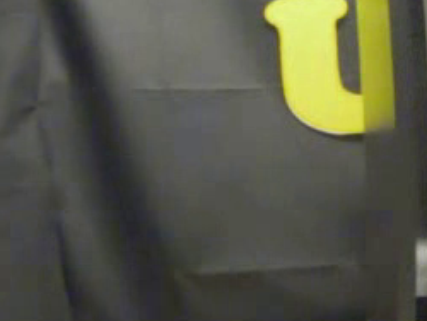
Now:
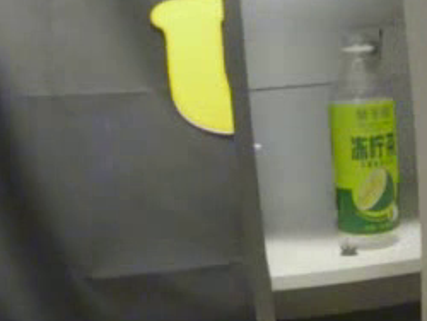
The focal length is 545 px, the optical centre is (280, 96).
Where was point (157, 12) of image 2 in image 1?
[271, 9]
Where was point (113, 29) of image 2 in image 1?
[225, 25]
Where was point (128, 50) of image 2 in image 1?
[241, 46]
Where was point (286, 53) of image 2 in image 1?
hidden
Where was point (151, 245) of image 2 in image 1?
[256, 243]
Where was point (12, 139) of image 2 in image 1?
[120, 132]
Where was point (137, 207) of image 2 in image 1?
[246, 204]
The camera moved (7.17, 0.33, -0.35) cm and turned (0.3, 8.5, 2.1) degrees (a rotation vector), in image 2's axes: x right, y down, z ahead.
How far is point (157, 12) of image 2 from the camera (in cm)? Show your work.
Same point in image 1: (271, 9)
Lens distortion: too large to triangulate
Depth by eye ≈ 114.2 cm
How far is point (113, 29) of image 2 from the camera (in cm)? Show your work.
Same point in image 1: (225, 25)
Lens distortion: too large to triangulate
Depth by eye ≈ 113.1 cm
